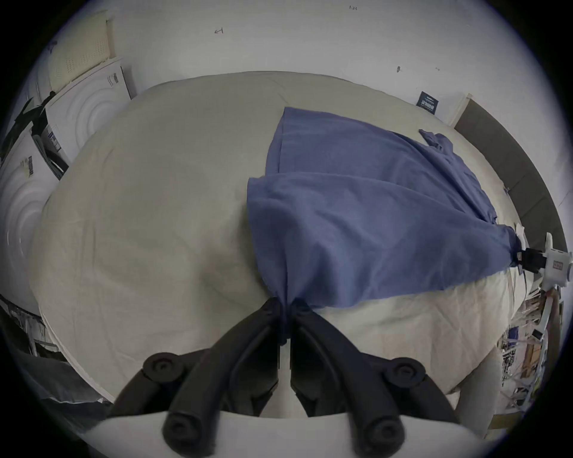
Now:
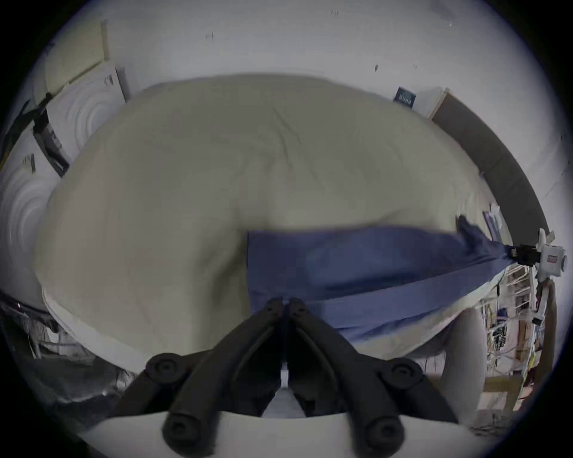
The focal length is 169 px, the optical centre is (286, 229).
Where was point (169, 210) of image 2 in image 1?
[145, 256]
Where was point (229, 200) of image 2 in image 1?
[222, 250]
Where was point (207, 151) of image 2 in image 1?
[199, 168]
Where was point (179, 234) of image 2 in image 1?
[155, 294]
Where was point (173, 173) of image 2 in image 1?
[154, 200]
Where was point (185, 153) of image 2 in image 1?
[171, 171]
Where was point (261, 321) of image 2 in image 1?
on the gripper
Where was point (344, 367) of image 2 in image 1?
on the gripper
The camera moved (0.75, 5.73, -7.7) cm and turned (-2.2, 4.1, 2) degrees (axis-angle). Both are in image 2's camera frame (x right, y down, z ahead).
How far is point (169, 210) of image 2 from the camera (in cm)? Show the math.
In image 1: (145, 256)
Lens distortion: too large to triangulate
Depth ≈ 20.9 cm
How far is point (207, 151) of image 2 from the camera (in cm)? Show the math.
In image 1: (199, 168)
Lens distortion: too large to triangulate
Depth ≈ 27.0 cm
